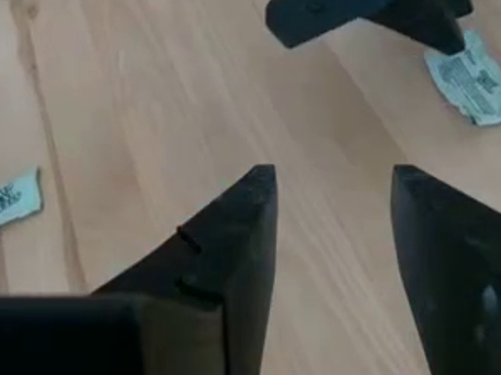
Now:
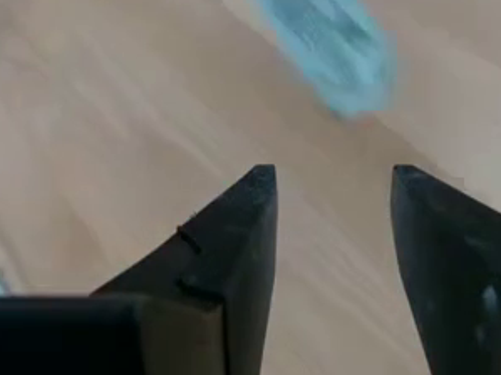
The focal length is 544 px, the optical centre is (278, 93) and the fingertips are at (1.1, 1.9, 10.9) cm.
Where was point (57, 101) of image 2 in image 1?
[144, 49]
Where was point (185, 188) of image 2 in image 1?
[230, 156]
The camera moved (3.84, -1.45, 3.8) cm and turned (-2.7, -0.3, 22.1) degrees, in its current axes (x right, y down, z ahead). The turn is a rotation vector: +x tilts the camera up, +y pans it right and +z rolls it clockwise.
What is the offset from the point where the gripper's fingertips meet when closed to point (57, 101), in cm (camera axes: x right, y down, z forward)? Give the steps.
In image 1: (144, 49)
Lens distortion: small
With the camera's turn undone = (144, 49) rotated by (2.7, 0.3, -22.1) degrees = (135, 77)
Disparity in x = 135 − 57 = 78 px
Pixels from centre = 135 − 278 = -143 px
Depth = (focal length × move right − pixels from centre × move ahead) / disparity = (544 × 3.84 − (-143) × 3.8) / 78 = (2088.96 − (-543.4)) / 78 = 2632.36 / 78 = 33.7 cm
Right of the camera = (x − centre x) × depth / focal length = (57 − 278) × 33.7 / 544 = -13.7 cm
Down from the camera = (y − centre y) × depth / focal length = (101 − 93) × 33.7 / 544 = 0.5 cm
Offset = (right, down, depth) − fingertips = (-13.7, 0.5, 33.7) − (1.1, 1.9, 10.9) = (-14.8, -1.4, 22.8) cm
Is that point where the fingertips would close? no
